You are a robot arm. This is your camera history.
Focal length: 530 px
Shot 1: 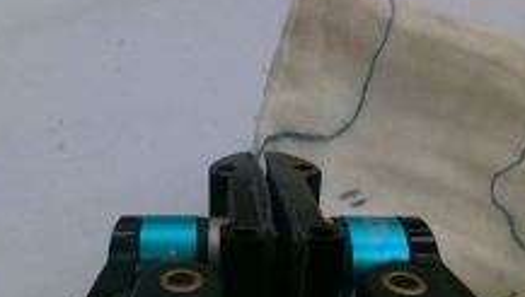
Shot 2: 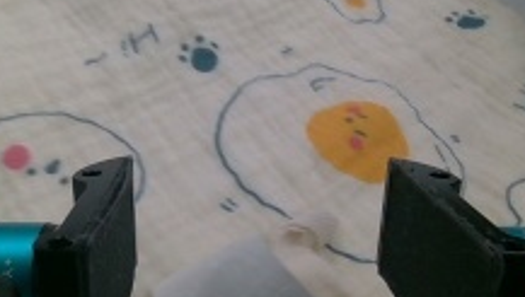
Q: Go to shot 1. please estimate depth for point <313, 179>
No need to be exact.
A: I'd estimate 4 inches.
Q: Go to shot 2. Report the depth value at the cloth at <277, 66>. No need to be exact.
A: Estimated at 8 inches.
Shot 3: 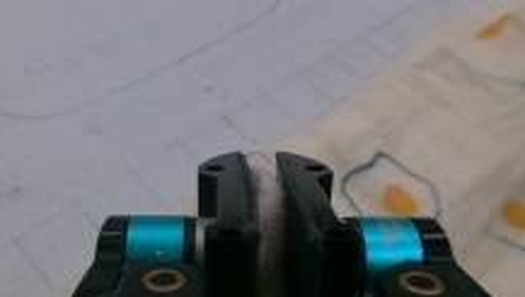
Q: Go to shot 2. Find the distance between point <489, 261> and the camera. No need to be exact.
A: Roughly 3 inches.
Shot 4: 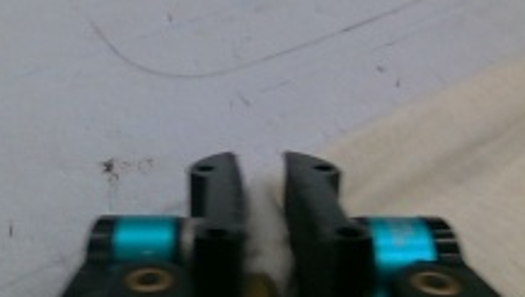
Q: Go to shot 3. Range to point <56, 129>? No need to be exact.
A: Somewhere near 7 inches.
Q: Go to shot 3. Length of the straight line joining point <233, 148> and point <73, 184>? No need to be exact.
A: roughly 2 inches
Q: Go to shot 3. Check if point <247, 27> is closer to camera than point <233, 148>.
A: No
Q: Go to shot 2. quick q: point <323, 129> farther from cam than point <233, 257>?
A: Yes
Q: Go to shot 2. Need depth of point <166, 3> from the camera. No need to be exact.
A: That's 8 inches.
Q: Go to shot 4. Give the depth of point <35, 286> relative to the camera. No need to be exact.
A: 4 inches from the camera.
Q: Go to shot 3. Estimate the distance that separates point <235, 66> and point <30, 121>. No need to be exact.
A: 3 inches or so.
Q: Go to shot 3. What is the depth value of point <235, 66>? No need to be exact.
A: Point <235, 66> sits about 8 inches away.
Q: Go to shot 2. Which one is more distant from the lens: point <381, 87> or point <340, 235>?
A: Point <381, 87> is further.
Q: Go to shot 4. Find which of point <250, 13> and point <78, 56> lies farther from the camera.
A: My answer is point <250, 13>.
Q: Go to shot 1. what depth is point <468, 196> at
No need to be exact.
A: That's 6 inches.
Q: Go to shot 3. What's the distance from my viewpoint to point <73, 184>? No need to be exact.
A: Approximately 6 inches.
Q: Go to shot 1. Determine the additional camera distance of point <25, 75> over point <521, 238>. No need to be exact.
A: Roughly 2 inches.
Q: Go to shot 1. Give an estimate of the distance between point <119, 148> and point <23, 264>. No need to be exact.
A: Roughly 2 inches.
